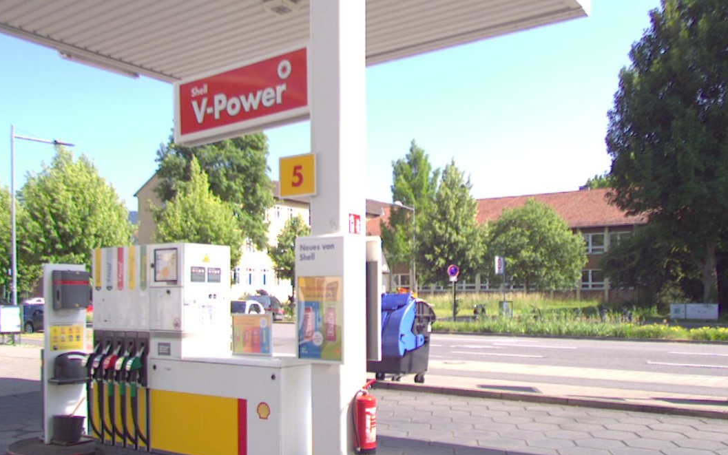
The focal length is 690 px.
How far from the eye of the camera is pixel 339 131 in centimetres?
479

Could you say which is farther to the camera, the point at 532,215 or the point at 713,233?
the point at 532,215

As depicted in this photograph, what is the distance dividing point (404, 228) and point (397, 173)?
17.7 feet

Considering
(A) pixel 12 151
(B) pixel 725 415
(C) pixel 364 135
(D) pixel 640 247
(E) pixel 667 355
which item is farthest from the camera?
(D) pixel 640 247

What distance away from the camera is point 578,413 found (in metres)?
8.46

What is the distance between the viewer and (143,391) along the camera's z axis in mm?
5656

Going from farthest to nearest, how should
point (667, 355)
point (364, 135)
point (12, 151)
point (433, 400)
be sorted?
point (12, 151), point (667, 355), point (433, 400), point (364, 135)

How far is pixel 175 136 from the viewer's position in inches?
232

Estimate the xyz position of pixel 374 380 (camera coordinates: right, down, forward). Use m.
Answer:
(0.07, 1.03, 4.69)

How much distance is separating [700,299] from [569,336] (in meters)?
20.6

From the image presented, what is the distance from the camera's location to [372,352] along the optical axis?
485cm

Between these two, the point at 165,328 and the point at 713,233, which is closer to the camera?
the point at 165,328

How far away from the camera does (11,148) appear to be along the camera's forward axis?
958 inches

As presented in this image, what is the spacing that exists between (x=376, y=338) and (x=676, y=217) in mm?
37377

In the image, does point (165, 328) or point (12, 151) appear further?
point (12, 151)

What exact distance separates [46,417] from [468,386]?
6.49 m

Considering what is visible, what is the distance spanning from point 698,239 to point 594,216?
3580 cm

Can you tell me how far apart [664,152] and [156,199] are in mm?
55698

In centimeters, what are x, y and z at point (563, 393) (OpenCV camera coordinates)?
(318, 255, 1063)

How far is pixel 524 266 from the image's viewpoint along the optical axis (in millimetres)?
55905

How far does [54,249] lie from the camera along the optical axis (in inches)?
1228

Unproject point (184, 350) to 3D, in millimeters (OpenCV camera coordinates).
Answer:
(-1435, 954, 5468)

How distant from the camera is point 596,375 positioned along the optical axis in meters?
14.1
